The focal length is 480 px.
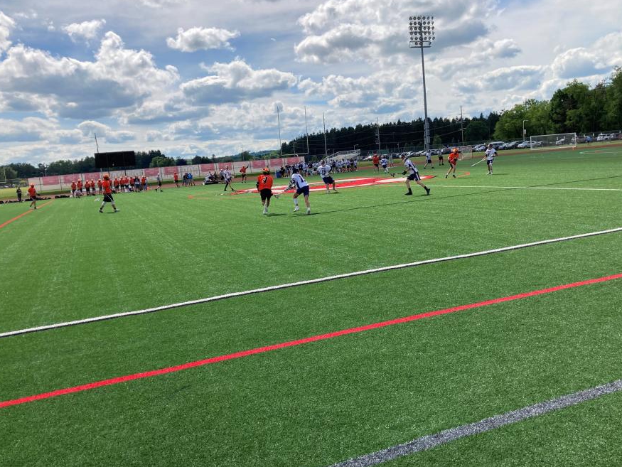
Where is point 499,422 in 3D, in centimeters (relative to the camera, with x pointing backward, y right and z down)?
(-316, 127, 127)

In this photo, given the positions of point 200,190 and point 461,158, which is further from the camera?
point 461,158

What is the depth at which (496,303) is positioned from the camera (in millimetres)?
5528

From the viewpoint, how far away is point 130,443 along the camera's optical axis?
3375 mm

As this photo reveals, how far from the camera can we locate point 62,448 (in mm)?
3376

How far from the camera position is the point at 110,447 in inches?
132

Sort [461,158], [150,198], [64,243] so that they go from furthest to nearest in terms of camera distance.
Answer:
1. [461,158]
2. [150,198]
3. [64,243]

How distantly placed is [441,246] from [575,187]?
11.0 metres

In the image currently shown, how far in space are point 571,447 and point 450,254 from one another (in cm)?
567

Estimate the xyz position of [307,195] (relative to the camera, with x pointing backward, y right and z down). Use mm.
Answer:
(-16264, -116, -1281)

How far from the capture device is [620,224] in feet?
31.3

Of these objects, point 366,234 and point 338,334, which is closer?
point 338,334

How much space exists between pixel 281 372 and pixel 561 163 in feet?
115

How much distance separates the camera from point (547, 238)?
884 cm

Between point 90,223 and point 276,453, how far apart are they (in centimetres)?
1928

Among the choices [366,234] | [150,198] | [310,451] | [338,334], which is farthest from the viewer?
[150,198]

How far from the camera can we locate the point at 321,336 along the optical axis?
5029 mm

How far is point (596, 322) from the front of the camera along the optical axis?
4.71 m

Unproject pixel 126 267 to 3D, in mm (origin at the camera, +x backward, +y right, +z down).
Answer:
(-9909, -3789, 704)

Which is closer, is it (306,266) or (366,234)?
(306,266)

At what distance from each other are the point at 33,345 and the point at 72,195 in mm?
53334

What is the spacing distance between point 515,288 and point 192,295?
4557 millimetres

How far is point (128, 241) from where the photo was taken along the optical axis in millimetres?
13780
